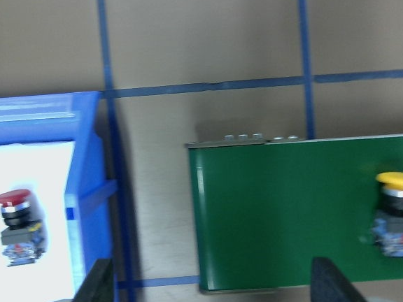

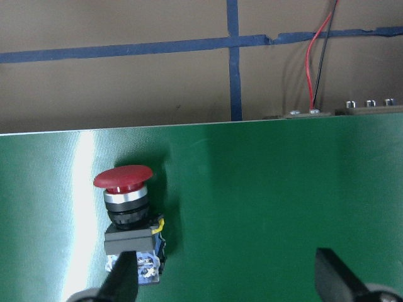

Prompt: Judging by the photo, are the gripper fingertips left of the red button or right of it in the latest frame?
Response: right

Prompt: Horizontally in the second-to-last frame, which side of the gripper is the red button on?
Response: left

